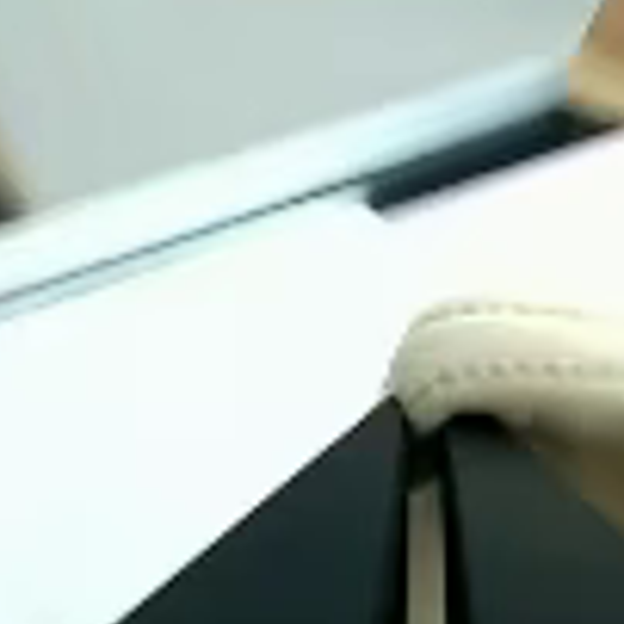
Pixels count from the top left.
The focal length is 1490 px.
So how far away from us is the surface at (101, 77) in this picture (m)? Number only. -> 1.23
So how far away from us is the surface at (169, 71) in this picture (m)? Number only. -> 1.24
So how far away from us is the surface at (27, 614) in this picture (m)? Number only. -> 0.76
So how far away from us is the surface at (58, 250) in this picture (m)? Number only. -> 0.95
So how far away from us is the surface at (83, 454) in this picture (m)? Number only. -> 0.86
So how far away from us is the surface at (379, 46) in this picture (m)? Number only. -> 1.26
